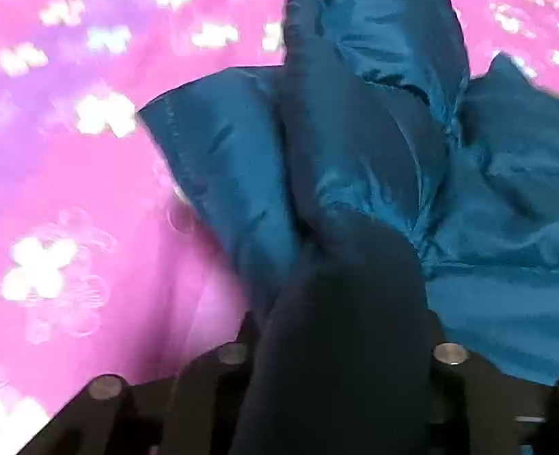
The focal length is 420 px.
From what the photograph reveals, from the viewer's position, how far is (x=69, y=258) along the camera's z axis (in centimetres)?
17.8

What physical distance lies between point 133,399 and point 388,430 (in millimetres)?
50

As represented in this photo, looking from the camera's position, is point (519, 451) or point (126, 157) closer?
point (519, 451)

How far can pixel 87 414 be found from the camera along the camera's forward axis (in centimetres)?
6.8

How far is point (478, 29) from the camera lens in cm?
35.0

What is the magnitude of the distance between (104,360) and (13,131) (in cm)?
15.6

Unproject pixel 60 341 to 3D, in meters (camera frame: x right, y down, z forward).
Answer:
(-0.093, 0.050, 0.157)

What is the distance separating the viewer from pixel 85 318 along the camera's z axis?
0.164m

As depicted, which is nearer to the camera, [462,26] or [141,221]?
[141,221]

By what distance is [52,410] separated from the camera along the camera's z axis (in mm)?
140

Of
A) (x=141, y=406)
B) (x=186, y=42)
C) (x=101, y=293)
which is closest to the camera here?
(x=141, y=406)

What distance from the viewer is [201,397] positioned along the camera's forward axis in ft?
0.244

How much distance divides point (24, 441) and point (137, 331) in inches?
2.81

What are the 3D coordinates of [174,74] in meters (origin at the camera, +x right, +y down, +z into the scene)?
(-0.070, -0.096, 0.256)

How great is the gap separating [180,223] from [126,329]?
57mm

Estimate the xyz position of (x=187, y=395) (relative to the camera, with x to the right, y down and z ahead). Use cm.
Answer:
(-1.8, 3.2, 7.5)

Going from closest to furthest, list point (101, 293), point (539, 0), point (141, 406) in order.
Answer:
point (141, 406), point (101, 293), point (539, 0)

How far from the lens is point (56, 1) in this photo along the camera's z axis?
12.02 inches

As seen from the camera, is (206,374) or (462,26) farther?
(462,26)

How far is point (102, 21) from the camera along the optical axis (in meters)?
0.289

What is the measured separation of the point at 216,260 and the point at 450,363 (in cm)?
12.6

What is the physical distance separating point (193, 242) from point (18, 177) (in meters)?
0.110

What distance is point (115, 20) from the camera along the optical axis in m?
0.291
